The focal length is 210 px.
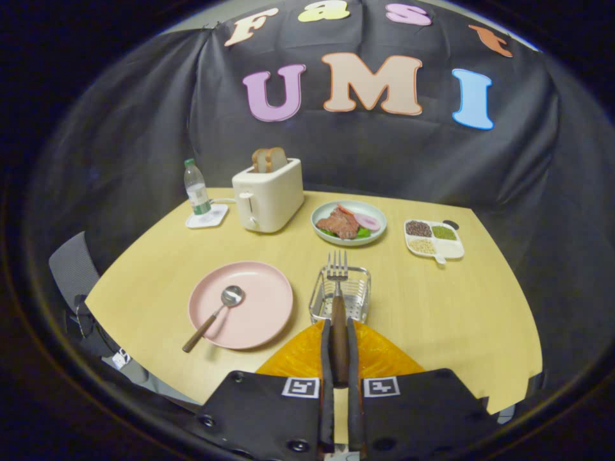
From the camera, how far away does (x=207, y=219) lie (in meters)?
0.63

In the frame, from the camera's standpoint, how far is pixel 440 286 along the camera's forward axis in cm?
35.1

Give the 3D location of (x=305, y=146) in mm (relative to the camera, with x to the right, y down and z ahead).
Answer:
(-20, -378, 770)

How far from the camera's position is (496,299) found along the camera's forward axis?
282 mm

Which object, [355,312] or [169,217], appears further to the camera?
[169,217]

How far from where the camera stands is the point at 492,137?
1.487 feet

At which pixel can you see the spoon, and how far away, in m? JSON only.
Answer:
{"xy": [214, 317], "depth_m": 0.313}

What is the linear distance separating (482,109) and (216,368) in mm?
1080

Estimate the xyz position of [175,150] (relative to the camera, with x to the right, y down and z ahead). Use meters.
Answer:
(-0.693, -0.467, 0.835)

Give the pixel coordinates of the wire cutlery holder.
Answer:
(357, 301)

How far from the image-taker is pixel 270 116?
725 millimetres

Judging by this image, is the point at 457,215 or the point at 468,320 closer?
the point at 468,320

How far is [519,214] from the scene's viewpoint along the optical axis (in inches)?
20.27

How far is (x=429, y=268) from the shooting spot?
399mm

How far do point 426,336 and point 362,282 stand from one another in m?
0.16

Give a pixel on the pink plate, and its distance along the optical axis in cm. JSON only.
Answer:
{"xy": [260, 320], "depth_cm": 32.6}

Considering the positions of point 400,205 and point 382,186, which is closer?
point 400,205

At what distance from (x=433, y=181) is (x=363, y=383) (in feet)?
2.65

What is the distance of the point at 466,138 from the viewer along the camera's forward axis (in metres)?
0.52

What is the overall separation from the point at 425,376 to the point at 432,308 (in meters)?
0.33
